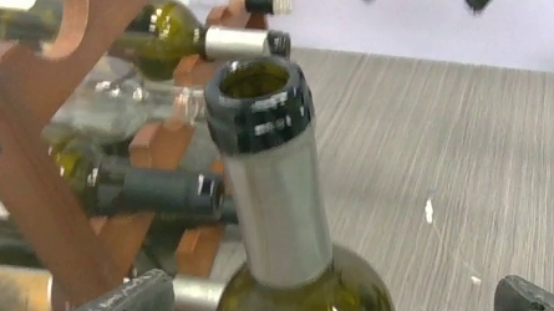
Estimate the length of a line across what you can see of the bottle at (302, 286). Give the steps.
Physical span ~ 6.2 cm
Edges: (224, 289), (384, 283)
Apparent span = sqrt((384 - 224)**2 + (289 - 283)**2) = 160 px
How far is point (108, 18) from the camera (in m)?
0.30
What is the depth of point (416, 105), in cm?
64.1
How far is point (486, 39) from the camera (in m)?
0.69
